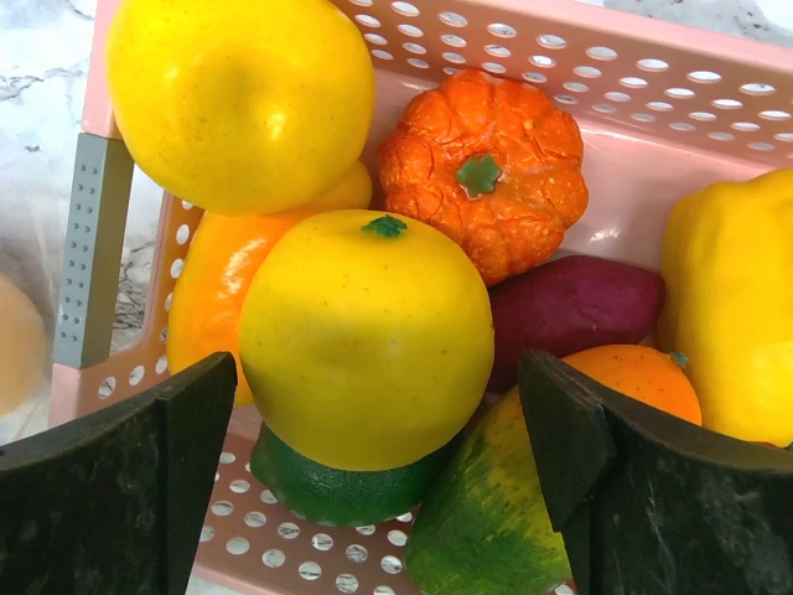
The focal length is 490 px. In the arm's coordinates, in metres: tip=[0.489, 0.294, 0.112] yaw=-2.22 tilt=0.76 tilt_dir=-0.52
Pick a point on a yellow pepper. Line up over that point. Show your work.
Yellow pepper: pixel (727, 238)
Going straight down, the gripper lands at: (376, 359)
Offset right in the image ≈ 0.115 m
Offset up in the image ≈ 0.036 m
Image right, in the arm's axes = (cos(yaw), sin(yaw)) = (cos(-2.22), sin(-2.22)) = (-0.605, -0.797)
Image up, in the arm's axes = (-sin(yaw), cos(yaw)) = (0.797, -0.605)
Move = offset right × image right + offset up × image up = 0.115 × (-0.605, -0.797) + 0.036 × (0.797, -0.605) = (-0.041, -0.113) m
Goal = tip + move = (0.489, 0.294) + (-0.041, -0.113) = (0.448, 0.181) m
Length of the move = √((-0.041)² + (-0.113)²) = 0.120 m
Lined up before the move (within 0.02 m)? 0.120 ≥ 0.02, so no
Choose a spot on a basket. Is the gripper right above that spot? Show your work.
Basket: pixel (682, 108)
Going straight down, the gripper lands at: (376, 359)
Offset right in the image ≈ 0.104 m
Offset up in the image ≈ 0.081 m
Image right, in the arm's axes = (cos(yaw), sin(yaw)) = (cos(-2.22), sin(-2.22)) = (-0.605, -0.797)
Image up, in the arm's axes = (-sin(yaw), cos(yaw)) = (0.797, -0.605)
Move = offset right × image right + offset up × image up = 0.104 × (-0.605, -0.797) + 0.081 × (0.797, -0.605) = (0.002, -0.132) m
Goal = tip + move = (0.489, 0.294) + (0.002, -0.132) = (0.491, 0.162) m
Length of the move = √(0.002² + (-0.132)²) = 0.132 m
Lined up (within 0.02 m)? 0.132 ≥ 0.02, so no
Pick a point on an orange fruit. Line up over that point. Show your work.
Orange fruit: pixel (642, 372)
Going straight down, the gripper lands at: (376, 359)
Offset right in the image ≈ 0.079 m
Offset up in the image ≈ -0.003 m
Image right, in the arm's axes = (cos(yaw), sin(yaw)) = (cos(-2.22), sin(-2.22)) = (-0.605, -0.797)
Image up, in the arm's axes = (-sin(yaw), cos(yaw)) = (0.797, -0.605)
Move = offset right × image right + offset up × image up = 0.079 × (-0.605, -0.797) + (-0.003) × (0.797, -0.605) = (-0.050, -0.061) m
Goal = tip + move = (0.489, 0.294) + (-0.050, -0.061) = (0.439, 0.233) m
Length of the move = √((-0.050)² + (-0.061)²) = 0.079 m
Lined up before the move (within 0.02 m)? 0.079 ≥ 0.02, so no
